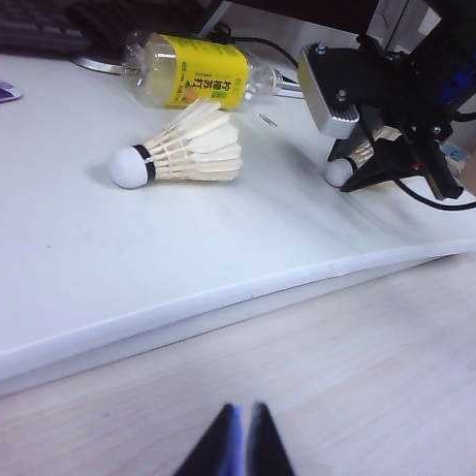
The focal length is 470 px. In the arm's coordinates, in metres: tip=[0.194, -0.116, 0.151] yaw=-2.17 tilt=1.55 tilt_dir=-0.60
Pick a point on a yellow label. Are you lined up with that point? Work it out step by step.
Yellow label: pixel (213, 70)
Where the gripper would land if lowered straight down: below the image
Error right in the image ≈ -0.065 m
Error up in the image ≈ 0.400 m
Image right, in the arm's axes = (cos(yaw), sin(yaw)) = (cos(-2.17), sin(-2.17)) = (-0.564, -0.826)
Image up, in the arm's axes = (-sin(yaw), cos(yaw)) = (0.826, -0.564)
Move = error right · image right + error up · image up = -0.065 · (-0.564, -0.826) + 0.400 · (0.826, -0.564) = (0.367, -0.172) m
Target = tip + move = (0.194, -0.116) + (0.367, -0.172) = (0.561, -0.288) m
Distance to move = √(0.367² + (-0.172)²) = 0.405 m
Lined up (within 0.02 m)? 0.405 ≥ 0.02, so no
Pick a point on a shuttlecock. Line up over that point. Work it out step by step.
Shuttlecock: pixel (198, 148)
Where the gripper would land if lowered straight down: below the image
Error right in the image ≈ -0.046 m
Error up in the image ≈ 0.247 m
Image right, in the arm's axes = (cos(yaw), sin(yaw)) = (cos(-2.17), sin(-2.17)) = (-0.564, -0.826)
Image up, in the arm's axes = (-sin(yaw), cos(yaw)) = (0.826, -0.564)
Move = error right · image right + error up · image up = -0.046 · (-0.564, -0.826) + 0.247 · (0.826, -0.564) = (0.230, -0.101) m
Target = tip + move = (0.194, -0.116) + (0.230, -0.101) = (0.424, -0.217) m
Distance to move = √(0.230² + (-0.101)²) = 0.251 m
Lined up to begin with (within 0.02 m)? 0.251 ≥ 0.02, so no
